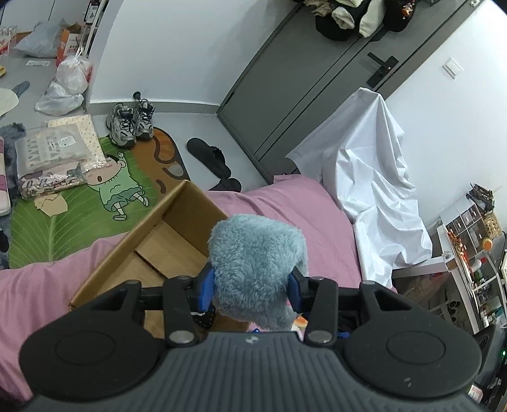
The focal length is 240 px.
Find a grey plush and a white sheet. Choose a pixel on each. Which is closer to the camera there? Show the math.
Grey plush: pixel (254, 252), depth ~ 13.2 cm
White sheet: pixel (352, 153), depth ~ 64.4 cm
Depths: 13.2 < 64.4
Answer: grey plush
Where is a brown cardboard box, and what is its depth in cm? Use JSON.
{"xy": [170, 242], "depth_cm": 30.2}
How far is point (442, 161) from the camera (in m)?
0.758
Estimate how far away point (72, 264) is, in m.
0.213
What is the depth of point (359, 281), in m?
0.514
